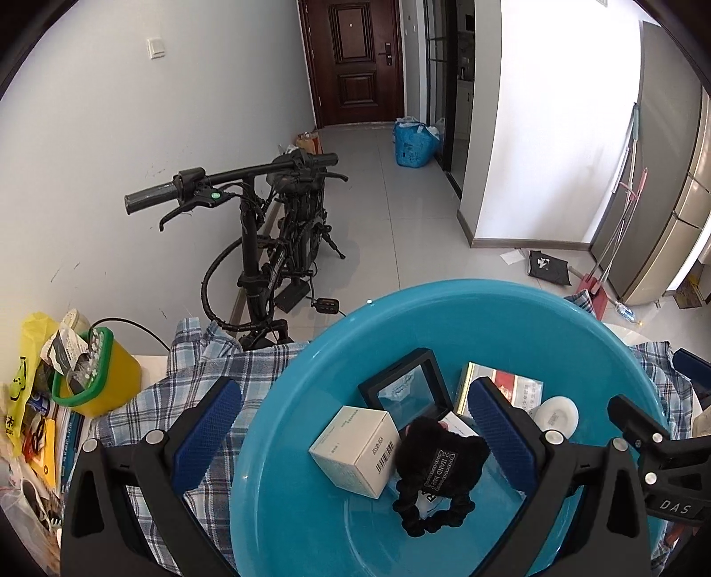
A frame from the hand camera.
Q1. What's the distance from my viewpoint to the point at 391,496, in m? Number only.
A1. 0.183

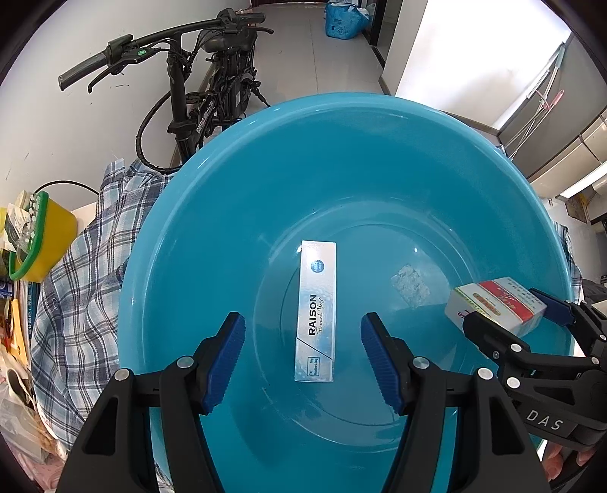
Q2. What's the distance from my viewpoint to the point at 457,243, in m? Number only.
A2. 0.200

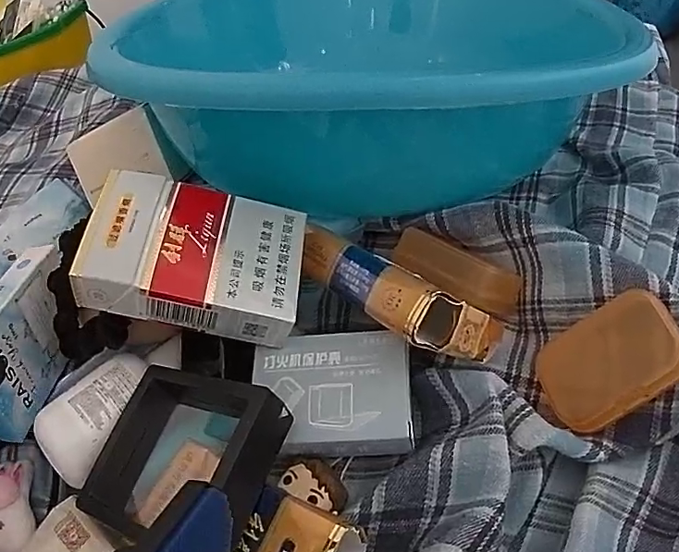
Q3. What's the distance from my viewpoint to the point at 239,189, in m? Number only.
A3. 0.297

